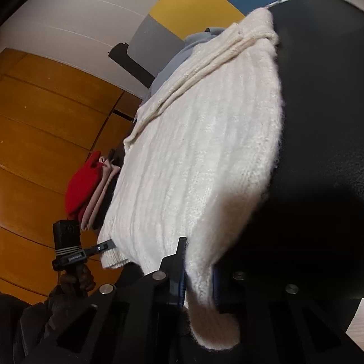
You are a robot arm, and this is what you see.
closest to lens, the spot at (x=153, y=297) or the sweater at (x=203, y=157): the spot at (x=153, y=297)
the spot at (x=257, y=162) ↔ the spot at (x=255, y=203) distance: 3 centimetres
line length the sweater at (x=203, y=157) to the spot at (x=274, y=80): 11 centimetres
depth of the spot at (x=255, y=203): 11 centimetres
